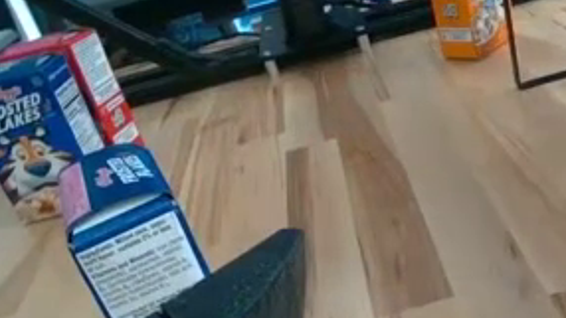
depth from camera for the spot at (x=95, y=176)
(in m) About 0.276 meters.
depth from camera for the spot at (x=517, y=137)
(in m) About 0.450 meters.
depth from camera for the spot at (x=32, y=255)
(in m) About 0.518 meters.
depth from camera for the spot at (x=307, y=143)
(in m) About 0.550 meters.
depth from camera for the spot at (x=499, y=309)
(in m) About 0.311 meters.
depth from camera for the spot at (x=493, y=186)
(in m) About 0.406 meters.
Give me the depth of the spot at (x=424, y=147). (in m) That's 0.482 meters.
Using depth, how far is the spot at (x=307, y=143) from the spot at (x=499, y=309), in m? Just about 0.269 meters.
